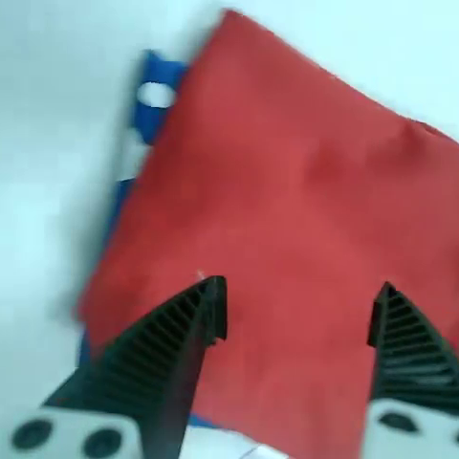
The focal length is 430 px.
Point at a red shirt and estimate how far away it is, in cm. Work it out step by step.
Pixel: (319, 201)
Endpoints: (229, 427), (411, 120)
Apparent size = √((411 − 229)² + (427 − 120)²) = 357 px
Physical size ≈ 16.4 cm
Depth = focal length × physical size / apparent size = 430 × 16.4 / 357 = 19.8 cm
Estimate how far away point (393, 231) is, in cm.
20.5
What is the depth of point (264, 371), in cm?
20.1
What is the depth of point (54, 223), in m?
0.190
